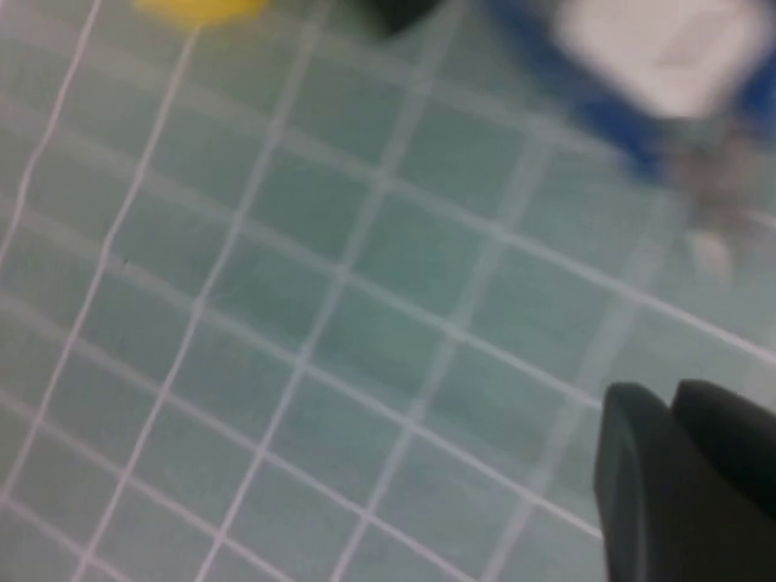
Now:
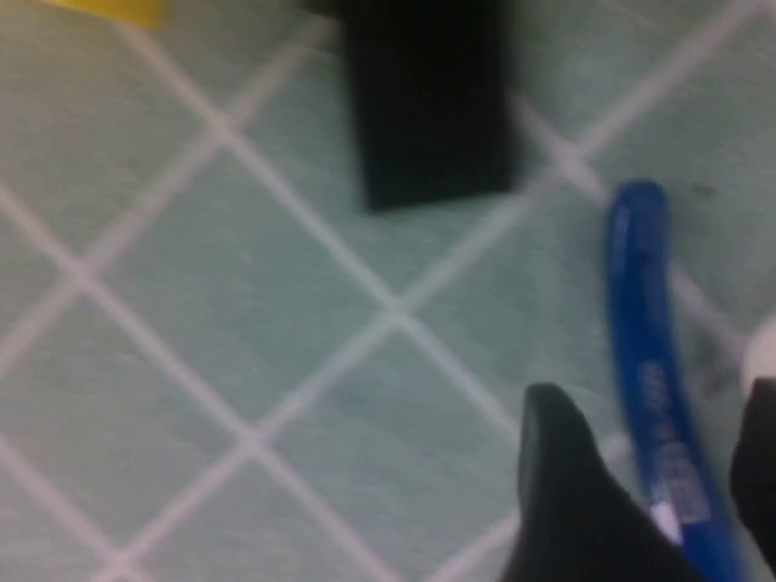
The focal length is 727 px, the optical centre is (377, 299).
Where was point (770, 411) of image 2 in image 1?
on the gripper
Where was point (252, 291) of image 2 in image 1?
[380, 106]
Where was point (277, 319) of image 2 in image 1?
[396, 116]
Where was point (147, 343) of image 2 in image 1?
[334, 159]
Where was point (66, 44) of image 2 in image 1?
[264, 23]
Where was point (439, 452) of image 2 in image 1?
[506, 157]
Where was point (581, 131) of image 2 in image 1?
out of view
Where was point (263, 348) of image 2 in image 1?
[394, 135]
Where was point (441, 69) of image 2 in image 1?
out of view
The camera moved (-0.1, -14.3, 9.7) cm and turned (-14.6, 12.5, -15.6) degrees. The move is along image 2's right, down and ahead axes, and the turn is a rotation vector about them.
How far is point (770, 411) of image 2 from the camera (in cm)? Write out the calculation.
Match in image 1: it moves with the camera, so can't triangulate
Depth ≈ 10.9 cm
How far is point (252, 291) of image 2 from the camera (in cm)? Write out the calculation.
Match in image 1: (380, 106)
Lens distortion: small
With the camera's turn undone = (380, 106) rotated by (14.6, -12.5, 15.6) degrees = (298, -129)
Parallax in y = -129 − 291 = -420 px
Pixels from centre = -129 − 299 = -428 px
Depth = (focal length × move down − pixels from centre × move ahead) / parallax = (727 × (-14.3) − (-428) × 9.7) / (-420) = (-10396.1 − (-4151.6)) / (-420) = -6244.5 / (-420) = 14.9 cm
